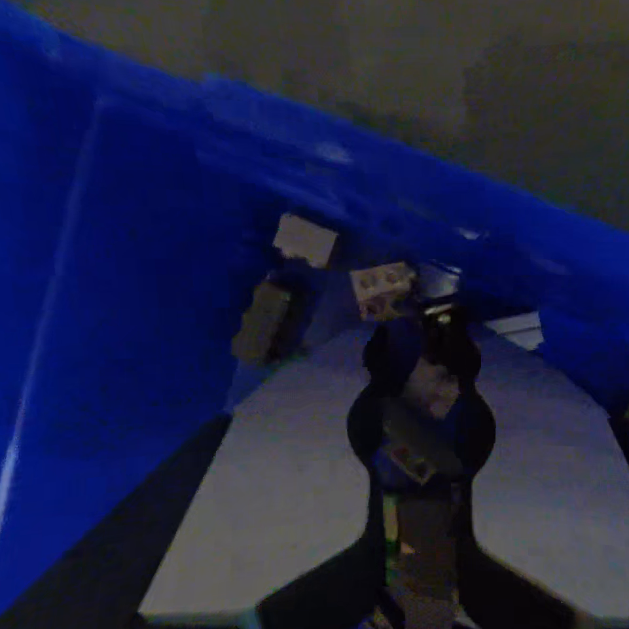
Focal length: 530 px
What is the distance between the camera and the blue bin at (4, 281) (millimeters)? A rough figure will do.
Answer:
97 mm
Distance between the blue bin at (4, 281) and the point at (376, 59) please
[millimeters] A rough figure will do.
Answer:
112 mm
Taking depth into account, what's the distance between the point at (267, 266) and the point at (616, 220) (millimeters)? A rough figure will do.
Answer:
103 mm
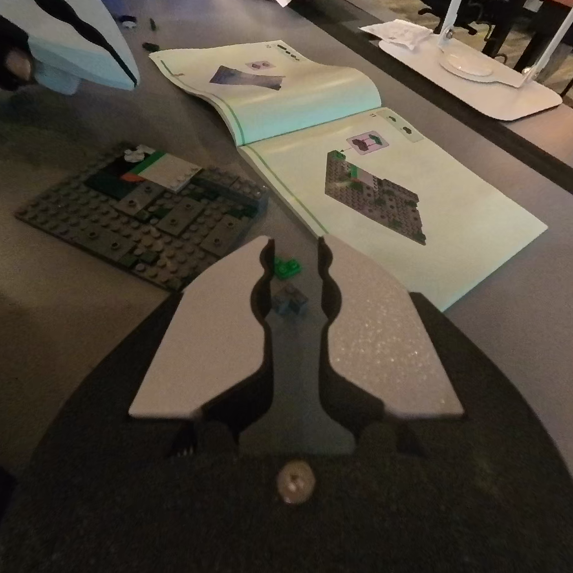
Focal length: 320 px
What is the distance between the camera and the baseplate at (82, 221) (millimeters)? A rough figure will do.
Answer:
201 mm
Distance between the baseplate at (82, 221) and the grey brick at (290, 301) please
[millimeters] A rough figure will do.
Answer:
141 mm
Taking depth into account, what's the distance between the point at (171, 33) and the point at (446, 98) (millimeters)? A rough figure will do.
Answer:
347 mm
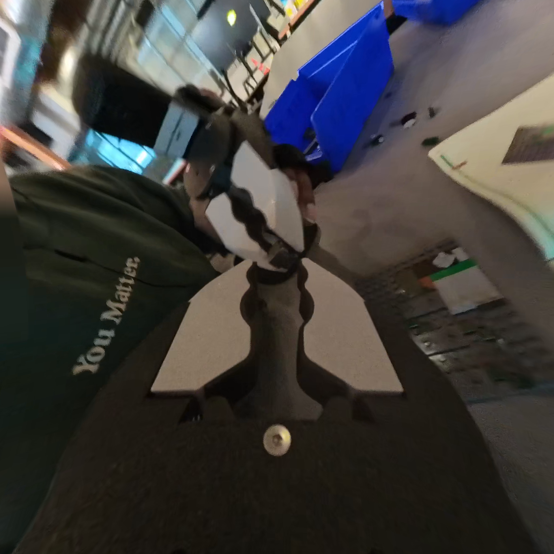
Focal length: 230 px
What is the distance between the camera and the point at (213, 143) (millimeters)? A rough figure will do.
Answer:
189 mm
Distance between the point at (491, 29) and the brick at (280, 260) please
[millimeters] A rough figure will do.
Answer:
487 mm
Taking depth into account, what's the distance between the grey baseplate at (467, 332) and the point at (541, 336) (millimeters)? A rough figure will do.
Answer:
36 mm
